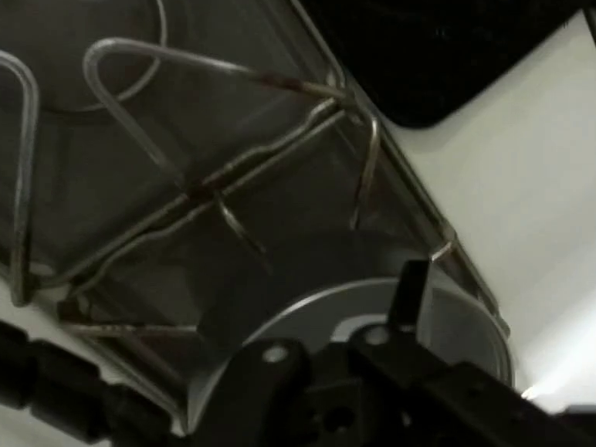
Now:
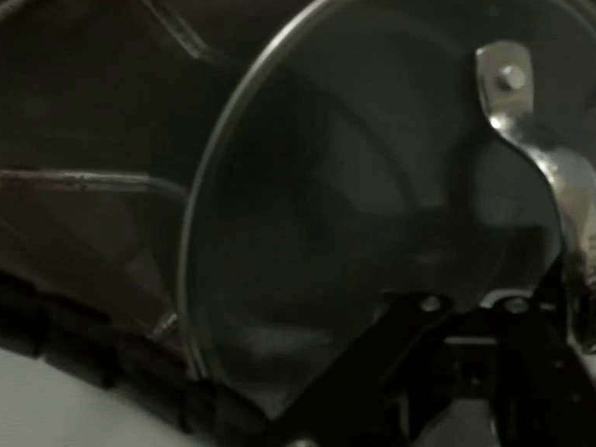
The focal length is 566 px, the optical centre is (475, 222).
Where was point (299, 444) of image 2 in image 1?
on the gripper
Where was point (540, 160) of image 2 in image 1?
hidden
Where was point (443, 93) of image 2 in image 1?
hidden
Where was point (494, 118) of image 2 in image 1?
hidden
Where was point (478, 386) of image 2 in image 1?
on the gripper
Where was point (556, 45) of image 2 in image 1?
[450, 318]
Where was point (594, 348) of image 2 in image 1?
on the gripper
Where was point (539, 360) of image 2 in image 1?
on the gripper
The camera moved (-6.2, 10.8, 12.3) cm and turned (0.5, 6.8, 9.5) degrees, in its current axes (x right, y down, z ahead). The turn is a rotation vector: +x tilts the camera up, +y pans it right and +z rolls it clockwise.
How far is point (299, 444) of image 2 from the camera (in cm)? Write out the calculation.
Match in image 1: it moves with the camera, so can't triangulate
Depth: about 8.5 cm
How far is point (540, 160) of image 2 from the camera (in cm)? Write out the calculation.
Match in image 1: hidden, so can't triangulate
Depth: about 13.9 cm
